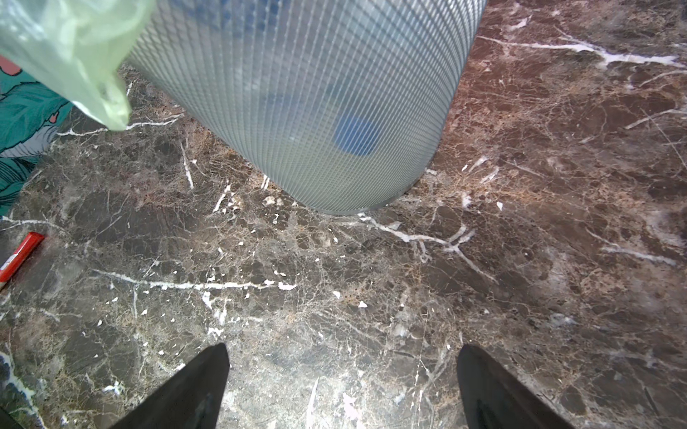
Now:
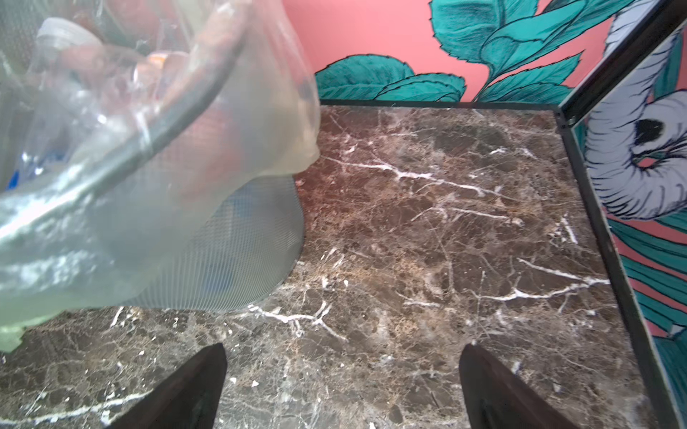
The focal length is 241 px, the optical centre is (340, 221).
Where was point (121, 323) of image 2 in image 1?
[223, 210]
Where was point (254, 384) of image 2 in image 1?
[362, 305]
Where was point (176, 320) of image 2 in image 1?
[276, 216]
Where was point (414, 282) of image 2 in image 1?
[624, 221]
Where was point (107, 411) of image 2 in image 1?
[208, 292]
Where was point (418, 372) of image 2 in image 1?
[621, 353]
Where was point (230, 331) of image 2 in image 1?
[335, 239]
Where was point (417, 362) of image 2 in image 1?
[619, 338]
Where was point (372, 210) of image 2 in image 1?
[551, 109]
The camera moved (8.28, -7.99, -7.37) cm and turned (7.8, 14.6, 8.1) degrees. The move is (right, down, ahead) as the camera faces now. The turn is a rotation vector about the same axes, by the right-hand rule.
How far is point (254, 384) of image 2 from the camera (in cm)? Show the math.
In image 1: (362, 305)
Lens distortion: small, but non-square pixels can throw off triangulation
Depth ≈ 30.2 cm
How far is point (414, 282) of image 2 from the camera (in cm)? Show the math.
In image 1: (624, 221)
Lens distortion: small
Corrected for the turn = (624, 221) rotated by (-7.8, -14.6, -8.1) degrees = (509, 223)
Shift in x = 509 - 414 = 95 px
Pixels from centre = 509 - 340 = 169 px
Depth = (focal length · move right - pixels from centre · move ahead) / shift = (241 · 8.28 - 169 · (-7.37)) / 95 = (1995.48 - (-1245.53)) / 95 = 3241.01 / 95 = 34.1 cm
